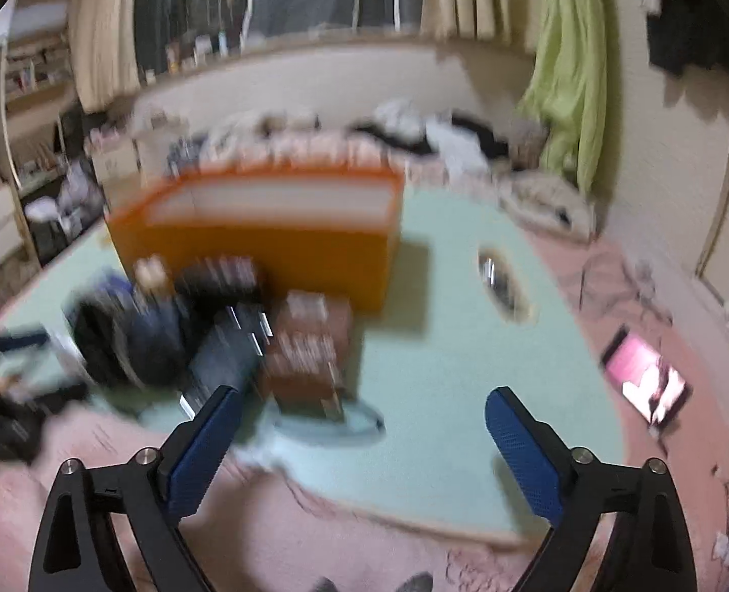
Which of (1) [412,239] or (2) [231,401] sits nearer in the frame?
(2) [231,401]

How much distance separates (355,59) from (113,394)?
1459mm

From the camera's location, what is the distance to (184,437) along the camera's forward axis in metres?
0.070

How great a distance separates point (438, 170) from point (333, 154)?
39.6 cm

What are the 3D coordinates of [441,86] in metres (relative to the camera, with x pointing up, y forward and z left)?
(0.913, 1.099, -0.337)

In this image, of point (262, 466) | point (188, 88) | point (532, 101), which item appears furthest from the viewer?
point (188, 88)

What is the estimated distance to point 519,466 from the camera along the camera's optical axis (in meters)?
0.075

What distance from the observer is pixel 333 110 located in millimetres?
1222

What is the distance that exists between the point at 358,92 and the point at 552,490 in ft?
4.797

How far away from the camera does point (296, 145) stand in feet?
1.984

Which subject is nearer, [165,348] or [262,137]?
[165,348]

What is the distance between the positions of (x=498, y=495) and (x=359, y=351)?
0.108 m

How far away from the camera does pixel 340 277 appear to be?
0.605 ft

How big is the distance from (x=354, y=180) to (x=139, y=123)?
1447 mm

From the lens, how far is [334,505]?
0.105 metres

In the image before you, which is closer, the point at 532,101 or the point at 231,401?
the point at 231,401

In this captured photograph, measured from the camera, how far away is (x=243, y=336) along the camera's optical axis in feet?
0.492

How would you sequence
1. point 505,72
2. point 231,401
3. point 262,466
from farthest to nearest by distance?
1. point 505,72
2. point 262,466
3. point 231,401

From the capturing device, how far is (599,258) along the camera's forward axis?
60.2cm

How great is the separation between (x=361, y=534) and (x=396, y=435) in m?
0.050

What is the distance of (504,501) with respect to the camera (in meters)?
0.102

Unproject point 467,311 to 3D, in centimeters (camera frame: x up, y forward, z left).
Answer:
(-1.0, 20.4, -7.0)

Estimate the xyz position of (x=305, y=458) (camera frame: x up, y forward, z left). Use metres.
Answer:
(-0.072, 0.123, 0.026)
